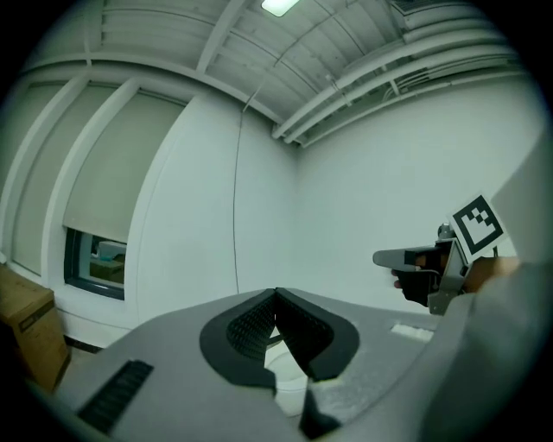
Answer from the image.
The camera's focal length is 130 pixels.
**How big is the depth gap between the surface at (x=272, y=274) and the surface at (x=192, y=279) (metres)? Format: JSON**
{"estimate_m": 0.48}

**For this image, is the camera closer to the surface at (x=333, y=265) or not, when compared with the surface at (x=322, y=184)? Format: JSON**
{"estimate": true}

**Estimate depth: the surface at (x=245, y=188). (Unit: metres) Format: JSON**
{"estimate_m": 1.36}

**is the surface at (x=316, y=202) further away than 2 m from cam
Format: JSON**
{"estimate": false}

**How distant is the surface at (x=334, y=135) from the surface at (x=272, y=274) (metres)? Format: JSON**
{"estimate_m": 1.93}

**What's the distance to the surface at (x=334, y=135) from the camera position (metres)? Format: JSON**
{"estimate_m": 1.49}

